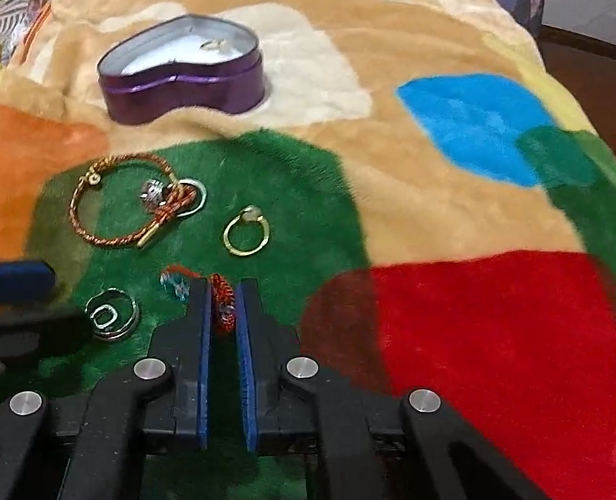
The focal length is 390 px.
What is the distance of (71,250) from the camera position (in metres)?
0.153

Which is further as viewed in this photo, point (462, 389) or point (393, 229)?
point (393, 229)

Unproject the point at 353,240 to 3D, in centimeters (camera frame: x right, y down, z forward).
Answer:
(1.8, -0.3, 15.5)

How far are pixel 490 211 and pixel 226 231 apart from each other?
0.113 metres

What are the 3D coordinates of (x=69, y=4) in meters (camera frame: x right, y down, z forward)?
(-0.361, -0.385, 0.449)

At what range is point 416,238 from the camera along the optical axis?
0.151 metres

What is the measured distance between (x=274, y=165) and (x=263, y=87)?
0.246ft

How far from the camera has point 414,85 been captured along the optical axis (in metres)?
0.224

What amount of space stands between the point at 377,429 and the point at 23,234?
16.6cm

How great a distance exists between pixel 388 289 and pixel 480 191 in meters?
0.066

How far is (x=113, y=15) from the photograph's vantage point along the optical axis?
294mm

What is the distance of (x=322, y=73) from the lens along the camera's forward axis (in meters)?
0.237

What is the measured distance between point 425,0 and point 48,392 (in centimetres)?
61.4

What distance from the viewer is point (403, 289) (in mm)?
142

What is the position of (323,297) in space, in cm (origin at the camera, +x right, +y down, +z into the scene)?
(0.6, 1.7, 14.3)

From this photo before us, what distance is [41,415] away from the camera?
57 mm

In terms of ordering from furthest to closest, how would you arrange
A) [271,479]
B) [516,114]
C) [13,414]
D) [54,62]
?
1. [54,62]
2. [516,114]
3. [271,479]
4. [13,414]

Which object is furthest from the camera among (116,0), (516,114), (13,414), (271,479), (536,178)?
(116,0)

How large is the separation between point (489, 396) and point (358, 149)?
12.5cm

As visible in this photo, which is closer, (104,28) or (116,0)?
(104,28)

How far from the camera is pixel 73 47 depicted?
25.8 cm

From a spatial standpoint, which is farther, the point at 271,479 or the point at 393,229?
the point at 393,229

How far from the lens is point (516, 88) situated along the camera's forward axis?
226 mm
